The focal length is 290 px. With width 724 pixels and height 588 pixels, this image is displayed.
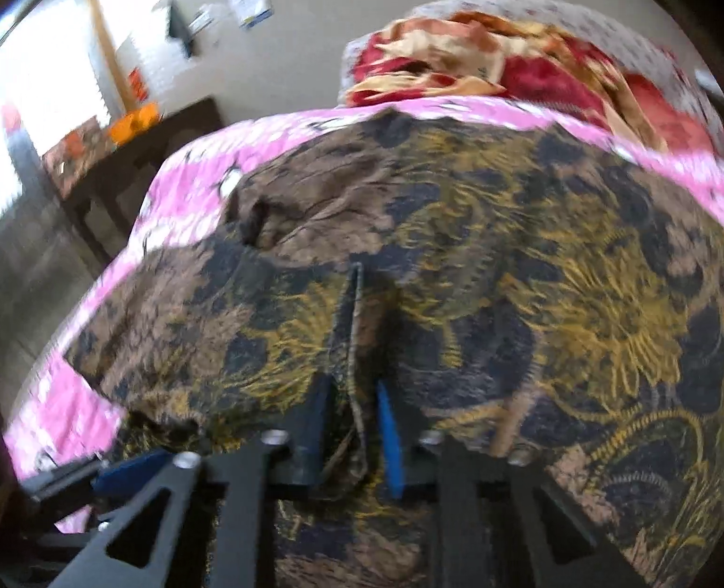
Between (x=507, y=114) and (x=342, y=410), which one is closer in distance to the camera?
(x=342, y=410)

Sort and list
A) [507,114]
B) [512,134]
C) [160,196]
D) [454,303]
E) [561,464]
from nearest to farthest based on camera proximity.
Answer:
[561,464]
[454,303]
[512,134]
[507,114]
[160,196]

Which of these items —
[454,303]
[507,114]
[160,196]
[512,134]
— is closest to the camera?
[454,303]

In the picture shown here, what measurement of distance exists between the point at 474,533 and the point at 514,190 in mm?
136

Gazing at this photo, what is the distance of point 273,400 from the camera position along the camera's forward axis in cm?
10.2

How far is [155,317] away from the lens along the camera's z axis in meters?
0.14

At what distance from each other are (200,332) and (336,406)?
84 mm

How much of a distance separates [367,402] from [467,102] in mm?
250

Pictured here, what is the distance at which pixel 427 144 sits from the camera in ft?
0.50

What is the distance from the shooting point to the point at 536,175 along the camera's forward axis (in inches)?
4.69

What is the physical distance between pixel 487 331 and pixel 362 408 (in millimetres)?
52

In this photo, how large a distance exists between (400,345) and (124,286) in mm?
223

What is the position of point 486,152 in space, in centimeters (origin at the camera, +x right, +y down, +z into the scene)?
(7.0, -7.9, 13.8)

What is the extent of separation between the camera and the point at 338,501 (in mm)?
75

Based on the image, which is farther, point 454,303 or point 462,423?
point 454,303

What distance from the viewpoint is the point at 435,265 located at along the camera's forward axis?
11.5 cm

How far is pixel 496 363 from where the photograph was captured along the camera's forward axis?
9.1cm

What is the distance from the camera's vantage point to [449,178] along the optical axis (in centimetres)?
13.8

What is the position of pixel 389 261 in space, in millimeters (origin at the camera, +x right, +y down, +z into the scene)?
(12, -14, 123)

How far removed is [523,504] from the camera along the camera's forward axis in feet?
0.15

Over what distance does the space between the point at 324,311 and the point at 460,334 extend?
0.177ft

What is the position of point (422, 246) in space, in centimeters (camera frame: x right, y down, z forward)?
(2.6, -2.1, 12.2)

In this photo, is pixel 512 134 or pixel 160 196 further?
pixel 160 196
